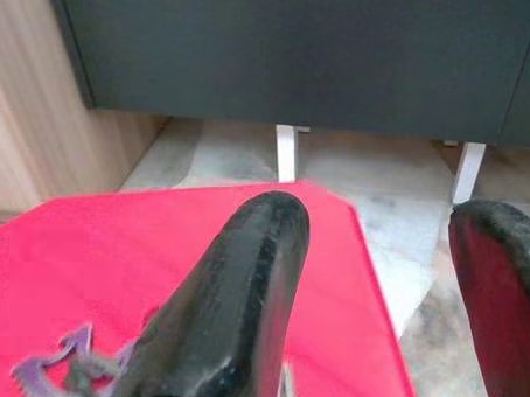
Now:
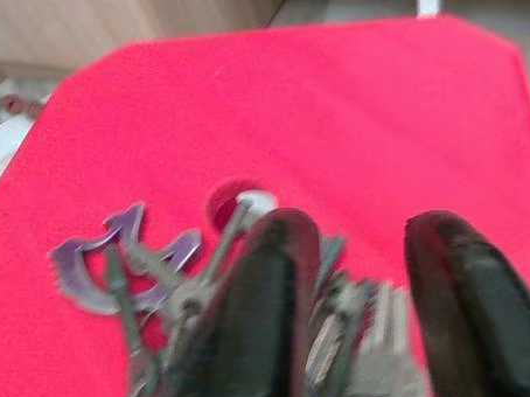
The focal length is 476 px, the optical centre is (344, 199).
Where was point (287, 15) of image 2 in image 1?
[157, 155]
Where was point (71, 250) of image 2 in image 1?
[32, 365]
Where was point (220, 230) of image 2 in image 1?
hidden
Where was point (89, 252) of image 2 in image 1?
[49, 366]
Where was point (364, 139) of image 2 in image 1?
hidden
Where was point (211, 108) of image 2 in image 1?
[138, 249]
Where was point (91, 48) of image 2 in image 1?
out of view
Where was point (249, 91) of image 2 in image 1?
[167, 236]
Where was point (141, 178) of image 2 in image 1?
[85, 304]
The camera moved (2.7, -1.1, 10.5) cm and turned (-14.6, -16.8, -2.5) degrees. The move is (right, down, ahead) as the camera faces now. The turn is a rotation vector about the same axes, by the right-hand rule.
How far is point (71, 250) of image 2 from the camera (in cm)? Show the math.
Same point in image 1: (32, 365)
Lens distortion: small
With the camera's turn undone = (32, 365) rotated by (14.6, 16.8, 2.5) degrees = (210, 216)
Shift in x = 210 - 71 = 139 px
Pixels from centre = 210 - 344 = -134 px
Depth = (focal length × move right - pixels from centre × move ahead) / shift = (476 × 2.7 - (-134) × 10.5) / 139 = (1285.2 - (-1407)) / 139 = 2692.2 / 139 = 19.4 cm
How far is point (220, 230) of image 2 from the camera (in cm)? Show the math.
Same point in image 1: hidden, so can't triangulate
Depth ≈ 20.6 cm
